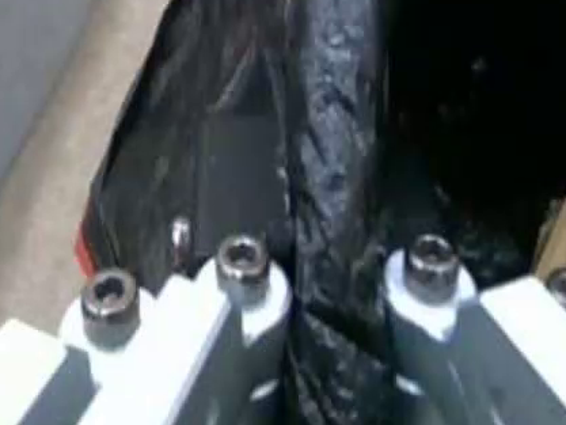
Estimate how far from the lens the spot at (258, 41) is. Around 11.8 cm.
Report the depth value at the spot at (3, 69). Around 50.8 cm.
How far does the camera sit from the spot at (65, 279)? Around 49.6 cm.
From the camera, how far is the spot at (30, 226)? Around 52.0 cm.
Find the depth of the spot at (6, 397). Around 7.3 cm.
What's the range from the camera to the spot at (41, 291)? Around 49.1 cm.
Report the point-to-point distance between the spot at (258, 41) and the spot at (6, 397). Around 6.5 cm.
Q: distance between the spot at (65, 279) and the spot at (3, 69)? Around 13.7 cm.
